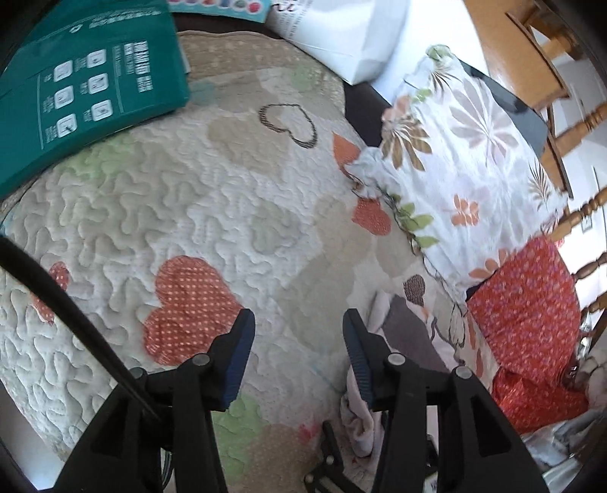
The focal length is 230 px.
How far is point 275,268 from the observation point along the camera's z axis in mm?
230

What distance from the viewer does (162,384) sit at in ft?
0.200

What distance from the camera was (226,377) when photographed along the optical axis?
0.069 m

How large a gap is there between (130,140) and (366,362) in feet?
0.874

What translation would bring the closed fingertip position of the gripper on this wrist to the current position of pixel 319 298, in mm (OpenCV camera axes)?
(22, 15, 126)

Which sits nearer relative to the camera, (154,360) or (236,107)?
(154,360)

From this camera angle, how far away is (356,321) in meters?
0.103

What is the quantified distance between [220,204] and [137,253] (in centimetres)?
9.6

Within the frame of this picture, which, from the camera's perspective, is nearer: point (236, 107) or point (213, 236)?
point (213, 236)

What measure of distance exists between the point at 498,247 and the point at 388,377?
484mm

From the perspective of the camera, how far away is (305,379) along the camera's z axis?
0.208 metres

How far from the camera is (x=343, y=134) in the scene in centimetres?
41.9

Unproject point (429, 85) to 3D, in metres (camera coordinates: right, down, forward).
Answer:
(0.261, -0.339, 0.324)

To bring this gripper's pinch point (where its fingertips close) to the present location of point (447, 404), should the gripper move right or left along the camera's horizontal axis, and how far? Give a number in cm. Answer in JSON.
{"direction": "right", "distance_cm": 5.1}

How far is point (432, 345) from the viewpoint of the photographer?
0.328 m

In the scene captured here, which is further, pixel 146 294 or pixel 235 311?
pixel 235 311

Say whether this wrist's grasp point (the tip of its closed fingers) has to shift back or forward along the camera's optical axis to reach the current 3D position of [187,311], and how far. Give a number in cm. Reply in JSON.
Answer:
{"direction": "forward", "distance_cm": 3.7}

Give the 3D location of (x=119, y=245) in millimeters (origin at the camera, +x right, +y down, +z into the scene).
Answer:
(-145, -6, 145)

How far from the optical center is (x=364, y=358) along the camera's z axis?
8.0 centimetres

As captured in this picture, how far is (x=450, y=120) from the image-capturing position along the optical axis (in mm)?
323

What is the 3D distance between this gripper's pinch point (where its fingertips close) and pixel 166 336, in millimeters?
108

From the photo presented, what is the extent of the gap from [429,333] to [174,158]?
0.451 m

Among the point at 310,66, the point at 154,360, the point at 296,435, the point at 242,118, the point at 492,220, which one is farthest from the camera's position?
the point at 310,66

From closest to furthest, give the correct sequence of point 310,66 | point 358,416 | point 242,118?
1. point 358,416
2. point 242,118
3. point 310,66

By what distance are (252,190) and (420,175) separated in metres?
0.303

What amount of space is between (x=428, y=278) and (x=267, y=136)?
0.384 m

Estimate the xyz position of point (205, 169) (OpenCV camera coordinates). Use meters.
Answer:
(-0.099, -0.088, 0.216)
